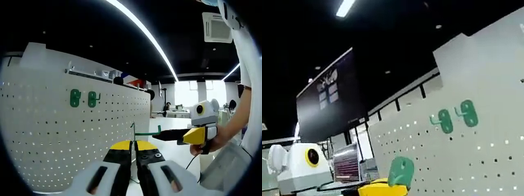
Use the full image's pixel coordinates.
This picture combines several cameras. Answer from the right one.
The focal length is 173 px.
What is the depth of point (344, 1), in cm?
141.6
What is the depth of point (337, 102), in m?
0.757
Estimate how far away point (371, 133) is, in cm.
52.4
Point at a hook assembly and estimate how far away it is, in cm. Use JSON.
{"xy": [400, 170], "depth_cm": 17.4}
